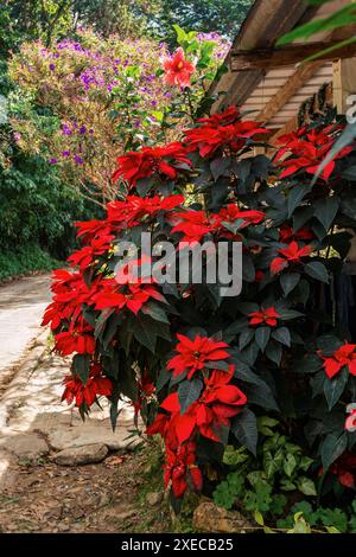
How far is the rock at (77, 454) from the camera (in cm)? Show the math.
Opposite edges: (53, 459), (109, 451)
Real size ≈ 31.0 cm
Apparent size = √((109 − 53)² + (459 − 451)²) = 57 px
Focal length ≈ 620 px
Distance = focal length × real size / apparent size = 620 × 31.0 / 57 = 337.2 cm
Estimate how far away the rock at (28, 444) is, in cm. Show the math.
Opposite edges: (5, 451), (46, 439)
Real size ≈ 24.5 cm
Apparent size = √((46 − 5)² + (451 − 439)²) = 43 px
Distance = focal length × real size / apparent size = 620 × 24.5 / 43 = 353.3 cm
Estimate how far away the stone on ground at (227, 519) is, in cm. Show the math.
Opposite edges: (192, 524), (255, 527)
Real size ≈ 21.9 cm
Apparent size = √((255 − 192)² + (527 − 524)²) = 63 px
Distance = focal length × real size / apparent size = 620 × 21.9 / 63 = 215.5 cm
